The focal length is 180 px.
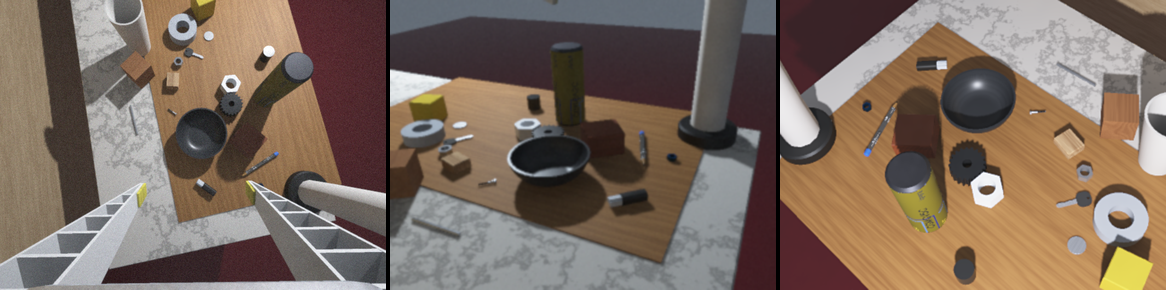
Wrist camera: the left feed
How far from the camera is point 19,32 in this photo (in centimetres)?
48.0

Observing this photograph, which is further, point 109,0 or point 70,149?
point 70,149

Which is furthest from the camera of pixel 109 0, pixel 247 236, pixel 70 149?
pixel 70 149

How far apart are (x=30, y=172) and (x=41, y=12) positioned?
53.7 cm

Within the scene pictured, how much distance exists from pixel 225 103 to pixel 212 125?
0.056 m

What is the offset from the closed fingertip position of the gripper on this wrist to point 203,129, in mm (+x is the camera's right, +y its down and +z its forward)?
(21, -74, 240)

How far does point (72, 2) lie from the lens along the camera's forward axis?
43.2 cm

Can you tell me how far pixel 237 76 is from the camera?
419 millimetres

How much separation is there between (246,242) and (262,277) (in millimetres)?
217

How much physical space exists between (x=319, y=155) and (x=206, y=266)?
972 millimetres

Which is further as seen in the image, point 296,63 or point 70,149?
point 70,149

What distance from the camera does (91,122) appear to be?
0.405 metres

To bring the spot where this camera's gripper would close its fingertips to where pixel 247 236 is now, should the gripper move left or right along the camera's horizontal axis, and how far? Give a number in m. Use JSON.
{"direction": "right", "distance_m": 0.117}

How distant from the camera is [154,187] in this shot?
1.292 ft

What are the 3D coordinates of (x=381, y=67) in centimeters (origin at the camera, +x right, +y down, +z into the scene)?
(126.5, -52.0, 118.5)

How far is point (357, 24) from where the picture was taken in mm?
1212

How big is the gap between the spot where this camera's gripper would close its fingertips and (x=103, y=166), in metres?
0.311

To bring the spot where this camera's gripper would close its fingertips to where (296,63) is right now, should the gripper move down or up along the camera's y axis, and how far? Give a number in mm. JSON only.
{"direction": "up", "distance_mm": 169}

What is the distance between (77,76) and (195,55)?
22.56 inches

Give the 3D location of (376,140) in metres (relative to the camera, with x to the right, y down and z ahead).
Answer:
(1.183, -0.033, 1.138)

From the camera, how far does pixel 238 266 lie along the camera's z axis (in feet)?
3.452

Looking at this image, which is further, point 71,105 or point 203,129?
point 71,105

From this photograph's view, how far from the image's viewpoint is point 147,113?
40.9cm

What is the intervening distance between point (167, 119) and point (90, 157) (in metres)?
0.474

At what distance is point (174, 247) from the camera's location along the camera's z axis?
38.2cm

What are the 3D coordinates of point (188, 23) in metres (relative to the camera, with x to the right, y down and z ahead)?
(-0.009, -0.282, 0.409)

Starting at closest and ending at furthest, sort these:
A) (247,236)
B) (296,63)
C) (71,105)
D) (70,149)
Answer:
(296,63) < (247,236) < (70,149) < (71,105)
